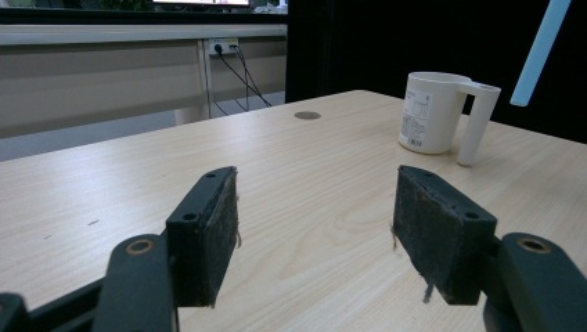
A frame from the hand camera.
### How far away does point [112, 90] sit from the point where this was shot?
137cm

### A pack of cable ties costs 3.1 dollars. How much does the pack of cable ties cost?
3.1 dollars

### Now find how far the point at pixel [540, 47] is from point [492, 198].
15cm

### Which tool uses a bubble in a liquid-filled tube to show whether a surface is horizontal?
A spirit level

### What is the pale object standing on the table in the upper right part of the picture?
It is a mug with a label on its side.

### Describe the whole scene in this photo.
Two dark gripper fingers reach in from the bottom corners over a light wooden table. A pale mug stands toward the back right, with part of a light blue strip hanging into view beside it. Behind the table are a pale partition, an outlet with dark cables and a large black area.

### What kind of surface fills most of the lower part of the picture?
A light wood-grain tabletop

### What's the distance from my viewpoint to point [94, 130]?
139cm

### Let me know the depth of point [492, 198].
31cm

